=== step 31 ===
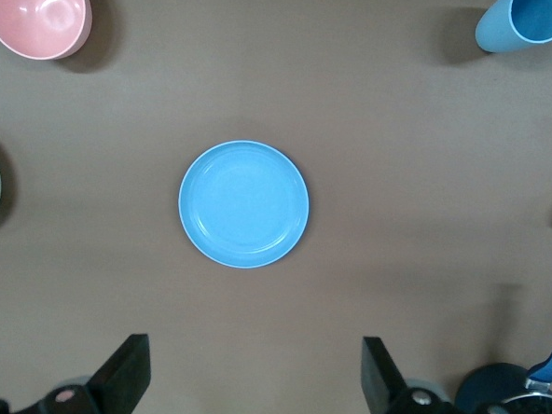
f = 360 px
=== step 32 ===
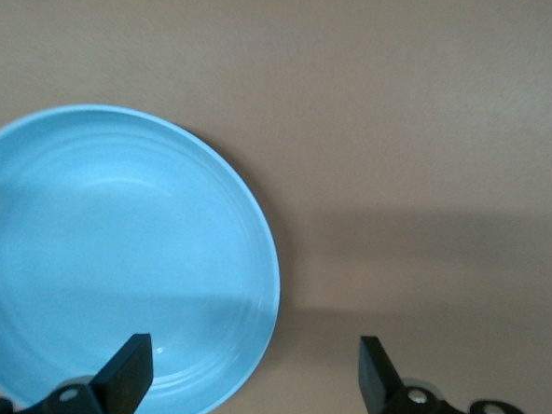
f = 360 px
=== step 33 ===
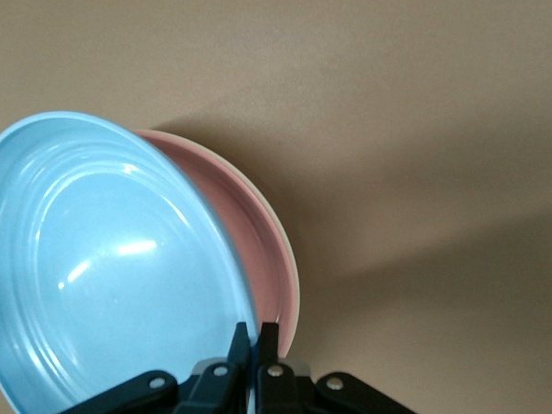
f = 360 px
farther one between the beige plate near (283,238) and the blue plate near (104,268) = beige plate
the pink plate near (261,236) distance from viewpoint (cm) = 21.2
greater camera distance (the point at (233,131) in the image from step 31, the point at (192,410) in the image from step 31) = point at (192,410) in the image from step 31
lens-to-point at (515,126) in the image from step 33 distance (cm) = 19.3
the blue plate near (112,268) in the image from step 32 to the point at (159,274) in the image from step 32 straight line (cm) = 3.0
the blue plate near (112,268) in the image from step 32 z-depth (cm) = 22.7
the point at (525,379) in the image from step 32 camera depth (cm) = 23.0
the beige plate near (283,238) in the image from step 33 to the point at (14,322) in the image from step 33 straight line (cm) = 14.6
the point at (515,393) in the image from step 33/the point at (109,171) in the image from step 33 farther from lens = point at (515,393) in the image from step 33
